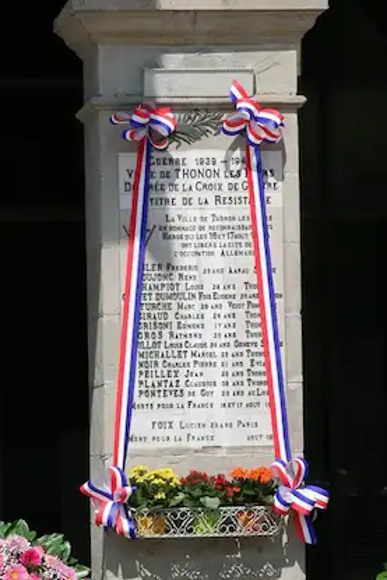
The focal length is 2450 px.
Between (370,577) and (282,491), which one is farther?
(370,577)

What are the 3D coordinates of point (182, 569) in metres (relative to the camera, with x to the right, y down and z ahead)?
(-0.06, 1.41, 12.32)

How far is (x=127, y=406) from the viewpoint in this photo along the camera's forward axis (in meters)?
12.2

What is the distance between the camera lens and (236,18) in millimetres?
12433

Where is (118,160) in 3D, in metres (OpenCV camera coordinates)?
(-0.38, -0.66, 12.42)

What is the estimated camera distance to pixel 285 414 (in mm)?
12372

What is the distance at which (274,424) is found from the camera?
12.4m

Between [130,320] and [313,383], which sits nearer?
[130,320]

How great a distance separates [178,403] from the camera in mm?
12336

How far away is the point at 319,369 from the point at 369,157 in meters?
1.35

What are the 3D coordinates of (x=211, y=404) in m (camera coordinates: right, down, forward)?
(0.09, 0.58, 12.35)

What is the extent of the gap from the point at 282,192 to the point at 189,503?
1665 mm

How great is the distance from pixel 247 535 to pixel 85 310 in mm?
2886

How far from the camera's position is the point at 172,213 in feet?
40.7

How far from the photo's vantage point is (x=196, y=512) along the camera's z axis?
12196 mm

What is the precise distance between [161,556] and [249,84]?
243 cm

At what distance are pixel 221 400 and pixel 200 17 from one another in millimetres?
1933

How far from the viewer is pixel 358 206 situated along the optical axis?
15.2 metres

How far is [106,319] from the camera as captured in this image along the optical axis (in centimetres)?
1236

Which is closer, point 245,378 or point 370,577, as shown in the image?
point 245,378

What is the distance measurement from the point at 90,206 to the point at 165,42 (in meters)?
0.93
